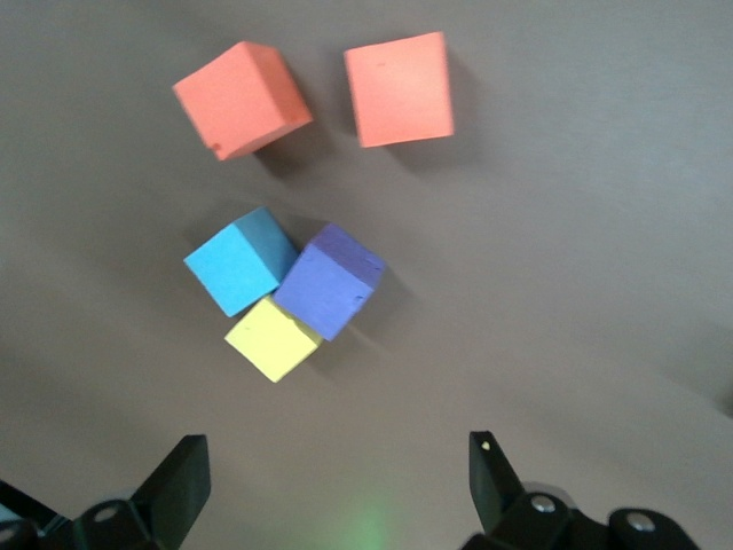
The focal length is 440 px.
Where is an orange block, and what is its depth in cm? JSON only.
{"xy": [243, 102], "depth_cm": 30.5}
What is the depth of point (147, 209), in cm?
41.4
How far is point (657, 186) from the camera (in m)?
0.326
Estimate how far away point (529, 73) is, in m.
0.316
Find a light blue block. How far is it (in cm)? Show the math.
Pixel: (247, 258)
Opposite edges: (207, 290), (283, 233)
Size in pixels = √((283 − 207)² + (290 − 233)²) = 95 px
Real size ≈ 8.0 cm
Distance from the camera = focal length × real size ÷ size in pixels = 440 × 8.0 ÷ 95 = 37.1 cm
